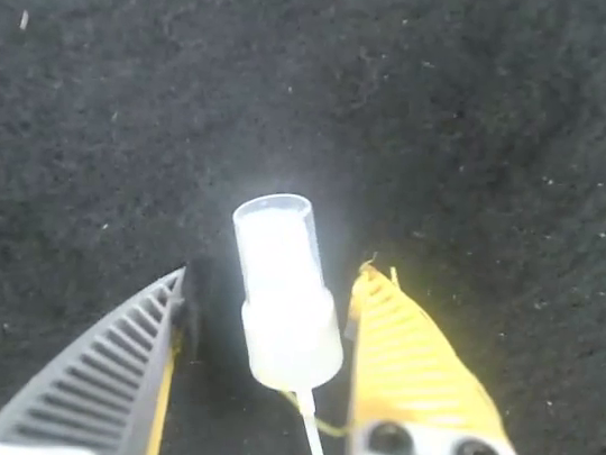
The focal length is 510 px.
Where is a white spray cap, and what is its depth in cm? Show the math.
Position in the image: (287, 311)
Endpoints: (269, 195), (301, 390)
Span in the image = √((301 − 269)² + (390 − 195)²) = 198 px
Physical span ≈ 4.2 cm
Depth = focal length × physical span ÷ span in the image = 510 × 4.2 ÷ 198 = 10.8 cm
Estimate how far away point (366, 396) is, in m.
0.09
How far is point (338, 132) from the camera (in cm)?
11.0
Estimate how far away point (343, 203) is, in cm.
11.8
